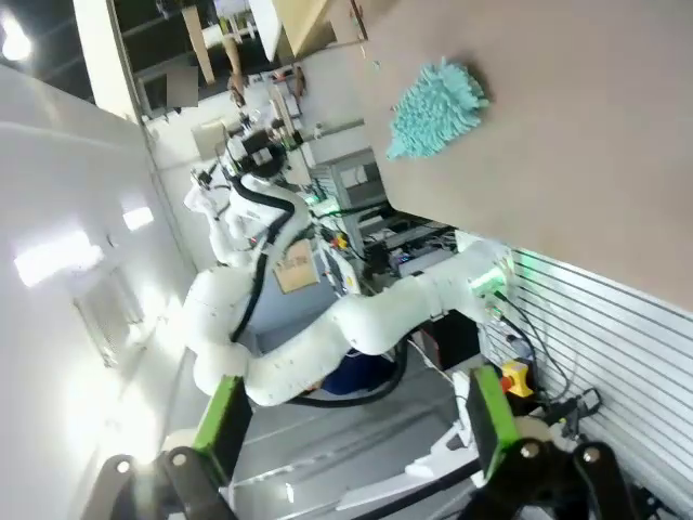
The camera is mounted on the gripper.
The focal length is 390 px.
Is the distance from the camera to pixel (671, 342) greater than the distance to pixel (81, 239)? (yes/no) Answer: No
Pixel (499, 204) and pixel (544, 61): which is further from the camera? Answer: Pixel (499, 204)
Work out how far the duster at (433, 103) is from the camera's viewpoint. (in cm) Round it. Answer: About 51 centimeters
